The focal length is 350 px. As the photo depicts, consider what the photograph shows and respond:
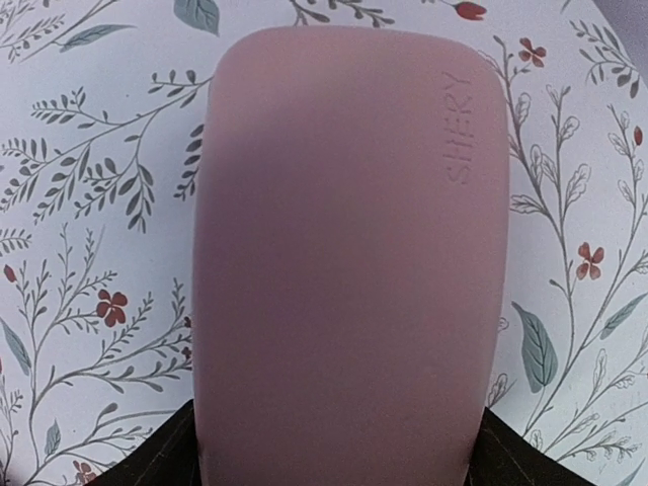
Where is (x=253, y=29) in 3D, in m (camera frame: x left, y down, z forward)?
(0.024, -0.071, 0.100)

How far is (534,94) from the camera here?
0.096 metres

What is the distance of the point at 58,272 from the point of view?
104mm

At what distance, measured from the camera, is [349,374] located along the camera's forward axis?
67 mm

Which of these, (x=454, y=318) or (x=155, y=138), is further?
(x=155, y=138)

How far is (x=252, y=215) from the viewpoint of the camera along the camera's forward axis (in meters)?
0.067

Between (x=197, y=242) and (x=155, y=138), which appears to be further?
(x=155, y=138)

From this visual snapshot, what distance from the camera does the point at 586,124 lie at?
0.095 meters

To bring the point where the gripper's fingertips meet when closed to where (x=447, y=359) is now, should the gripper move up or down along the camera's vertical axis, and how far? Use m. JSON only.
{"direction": "up", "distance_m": 0.027}

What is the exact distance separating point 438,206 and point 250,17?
0.091 m

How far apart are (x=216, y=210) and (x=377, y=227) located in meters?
0.032

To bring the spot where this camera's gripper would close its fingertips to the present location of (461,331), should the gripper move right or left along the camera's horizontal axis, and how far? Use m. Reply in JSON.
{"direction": "right", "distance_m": 0.027}

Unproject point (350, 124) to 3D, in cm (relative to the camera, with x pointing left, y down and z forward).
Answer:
(-0.5, -2.4, 6.7)

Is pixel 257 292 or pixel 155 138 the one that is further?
pixel 155 138

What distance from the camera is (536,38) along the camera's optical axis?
96 millimetres

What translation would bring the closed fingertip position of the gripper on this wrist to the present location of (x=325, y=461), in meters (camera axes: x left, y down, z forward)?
(0.001, -0.002, -0.025)

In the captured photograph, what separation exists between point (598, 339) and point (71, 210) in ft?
0.658

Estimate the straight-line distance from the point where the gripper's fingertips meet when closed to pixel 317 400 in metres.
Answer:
0.032

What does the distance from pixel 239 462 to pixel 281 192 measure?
0.063 metres

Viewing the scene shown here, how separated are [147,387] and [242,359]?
63 mm

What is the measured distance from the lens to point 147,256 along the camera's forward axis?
0.336ft

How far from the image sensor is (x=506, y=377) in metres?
0.098

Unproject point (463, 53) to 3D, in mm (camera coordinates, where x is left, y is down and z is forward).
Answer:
(-32, -44, 68)

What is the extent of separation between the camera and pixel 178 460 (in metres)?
0.061

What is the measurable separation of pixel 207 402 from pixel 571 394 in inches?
4.82
